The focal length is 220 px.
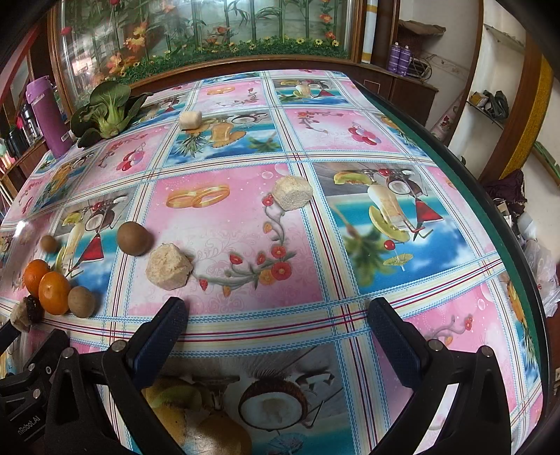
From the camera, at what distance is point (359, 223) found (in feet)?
0.491

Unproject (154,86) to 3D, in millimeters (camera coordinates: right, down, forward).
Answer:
(-653, -797, 801)

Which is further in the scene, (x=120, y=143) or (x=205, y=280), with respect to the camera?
(x=120, y=143)

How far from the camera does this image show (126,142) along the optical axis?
243 millimetres

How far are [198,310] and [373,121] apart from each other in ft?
1.074

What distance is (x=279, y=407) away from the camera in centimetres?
8.1

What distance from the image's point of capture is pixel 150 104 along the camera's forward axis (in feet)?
1.087

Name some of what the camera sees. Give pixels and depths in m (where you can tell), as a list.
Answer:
- purple bottle (48, 116)
- beige chunk (169, 266): 0.110 m
- glass-fronted cabinet (209, 31)
- leafy green vegetable (106, 112)
- squarer chunk (292, 193): 0.139 m

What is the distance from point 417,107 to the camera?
1013 millimetres

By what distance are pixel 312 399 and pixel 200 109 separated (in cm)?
38.3

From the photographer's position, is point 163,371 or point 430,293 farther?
point 430,293

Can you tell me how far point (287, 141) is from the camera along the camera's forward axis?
0.710 ft

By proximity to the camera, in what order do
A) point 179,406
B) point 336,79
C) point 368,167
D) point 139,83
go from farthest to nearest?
point 139,83, point 336,79, point 368,167, point 179,406

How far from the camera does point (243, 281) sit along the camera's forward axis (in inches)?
4.83

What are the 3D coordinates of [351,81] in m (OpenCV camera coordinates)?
(0.160, -0.337, 0.360)

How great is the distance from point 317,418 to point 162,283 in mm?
111

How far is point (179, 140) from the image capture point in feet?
0.739

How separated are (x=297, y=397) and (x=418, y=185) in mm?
209
